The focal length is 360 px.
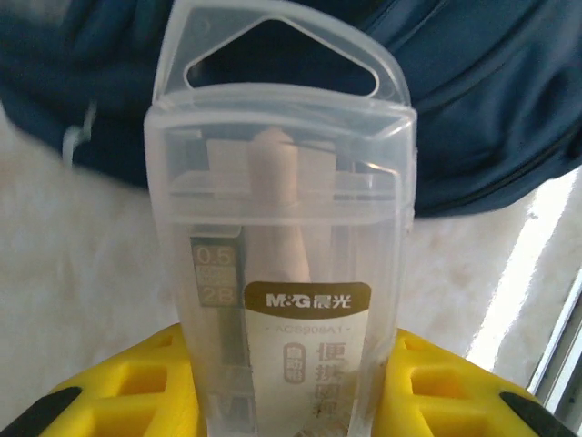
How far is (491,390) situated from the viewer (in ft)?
0.20

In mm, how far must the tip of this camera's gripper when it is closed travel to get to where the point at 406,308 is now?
181

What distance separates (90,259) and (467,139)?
0.980 feet

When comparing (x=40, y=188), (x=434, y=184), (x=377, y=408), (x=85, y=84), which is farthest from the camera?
(x=40, y=188)

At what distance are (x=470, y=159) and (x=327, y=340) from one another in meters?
0.13

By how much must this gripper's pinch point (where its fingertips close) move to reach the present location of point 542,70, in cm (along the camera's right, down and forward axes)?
(10.1, -9.4, 4.6)

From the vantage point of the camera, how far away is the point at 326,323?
64 millimetres

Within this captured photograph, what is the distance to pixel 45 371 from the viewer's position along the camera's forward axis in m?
0.31

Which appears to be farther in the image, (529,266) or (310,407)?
(529,266)

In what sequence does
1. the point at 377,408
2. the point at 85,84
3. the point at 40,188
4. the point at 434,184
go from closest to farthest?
the point at 377,408
the point at 434,184
the point at 85,84
the point at 40,188

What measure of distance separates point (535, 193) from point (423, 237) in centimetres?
7.8

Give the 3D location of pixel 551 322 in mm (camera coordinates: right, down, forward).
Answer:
(175, 66, 232)

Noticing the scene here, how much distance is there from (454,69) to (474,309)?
0.17 meters

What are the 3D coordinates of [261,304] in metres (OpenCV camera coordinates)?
(-0.004, 0.015, 0.064)

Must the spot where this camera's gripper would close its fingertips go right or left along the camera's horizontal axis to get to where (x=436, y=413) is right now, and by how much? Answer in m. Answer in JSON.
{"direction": "right", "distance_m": 0.024}

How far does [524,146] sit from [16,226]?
1.289ft

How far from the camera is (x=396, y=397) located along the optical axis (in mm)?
62

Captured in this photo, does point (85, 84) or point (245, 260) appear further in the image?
point (85, 84)

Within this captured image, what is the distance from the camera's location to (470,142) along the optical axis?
0.15 metres

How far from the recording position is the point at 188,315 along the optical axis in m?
0.07

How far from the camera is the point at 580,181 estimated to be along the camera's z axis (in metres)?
0.23

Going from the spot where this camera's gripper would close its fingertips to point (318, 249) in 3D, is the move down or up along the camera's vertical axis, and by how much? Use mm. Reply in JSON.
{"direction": "up", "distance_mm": 29}

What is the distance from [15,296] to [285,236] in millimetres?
363

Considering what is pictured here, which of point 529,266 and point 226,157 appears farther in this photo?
point 529,266

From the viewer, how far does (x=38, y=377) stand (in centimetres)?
31.1

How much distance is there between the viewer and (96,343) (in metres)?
0.30

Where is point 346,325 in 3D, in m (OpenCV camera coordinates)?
(0.011, 0.019, 0.064)
